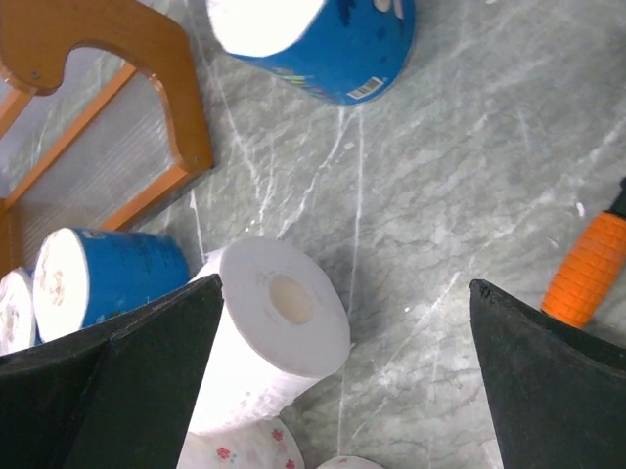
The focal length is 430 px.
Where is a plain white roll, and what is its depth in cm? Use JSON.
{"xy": [13, 310], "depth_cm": 43.5}
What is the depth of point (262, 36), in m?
0.26
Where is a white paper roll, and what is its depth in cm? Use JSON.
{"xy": [283, 336], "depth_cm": 26.2}
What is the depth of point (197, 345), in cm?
12.7
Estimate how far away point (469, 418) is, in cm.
27.2
